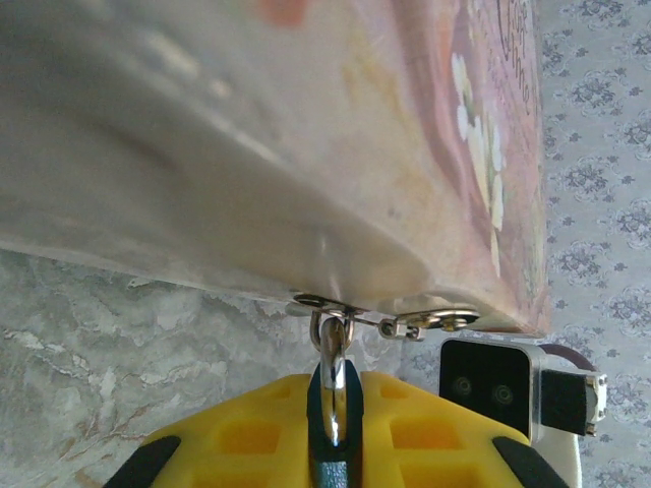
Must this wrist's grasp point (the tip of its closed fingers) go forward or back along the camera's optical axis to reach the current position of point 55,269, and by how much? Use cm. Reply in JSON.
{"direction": "forward", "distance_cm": 2.1}

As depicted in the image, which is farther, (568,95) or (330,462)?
(568,95)

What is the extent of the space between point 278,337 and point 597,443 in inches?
20.68

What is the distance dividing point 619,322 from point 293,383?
58.9 centimetres

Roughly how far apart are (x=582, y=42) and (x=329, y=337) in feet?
2.144

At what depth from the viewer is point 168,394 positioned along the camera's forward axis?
159mm

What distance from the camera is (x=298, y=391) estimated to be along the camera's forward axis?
0.079 metres

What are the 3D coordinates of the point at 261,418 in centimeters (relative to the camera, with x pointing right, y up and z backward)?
(-1.1, -3.1, -7.1)

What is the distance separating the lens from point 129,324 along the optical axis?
0.140 m

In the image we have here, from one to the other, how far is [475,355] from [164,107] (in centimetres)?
15.2

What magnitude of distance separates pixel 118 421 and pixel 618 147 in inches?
24.71

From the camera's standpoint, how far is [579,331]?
0.530 m

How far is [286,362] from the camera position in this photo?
25.3cm

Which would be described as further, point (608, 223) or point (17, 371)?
point (608, 223)

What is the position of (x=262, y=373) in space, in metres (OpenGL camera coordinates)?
(-0.035, -0.074, -0.228)

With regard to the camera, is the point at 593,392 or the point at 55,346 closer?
the point at 55,346

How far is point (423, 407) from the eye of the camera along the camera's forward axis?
7.2 cm

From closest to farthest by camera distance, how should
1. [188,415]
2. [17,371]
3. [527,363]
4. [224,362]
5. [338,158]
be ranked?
1. [338,158]
2. [17,371]
3. [527,363]
4. [188,415]
5. [224,362]

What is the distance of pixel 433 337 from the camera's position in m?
0.603

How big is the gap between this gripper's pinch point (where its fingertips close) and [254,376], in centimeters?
13.8

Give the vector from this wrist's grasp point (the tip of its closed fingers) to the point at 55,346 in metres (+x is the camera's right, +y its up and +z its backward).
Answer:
(-0.081, 0.004, -0.024)

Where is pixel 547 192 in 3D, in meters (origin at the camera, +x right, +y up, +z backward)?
(0.312, 0.071, -0.550)

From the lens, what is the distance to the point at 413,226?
62 mm

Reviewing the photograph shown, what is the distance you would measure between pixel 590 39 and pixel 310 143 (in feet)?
2.185

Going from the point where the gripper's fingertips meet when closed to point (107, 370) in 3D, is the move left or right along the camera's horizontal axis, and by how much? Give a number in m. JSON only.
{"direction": "left", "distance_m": 0.075}

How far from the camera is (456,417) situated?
69 mm

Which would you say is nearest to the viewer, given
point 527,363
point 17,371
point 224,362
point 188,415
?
point 17,371
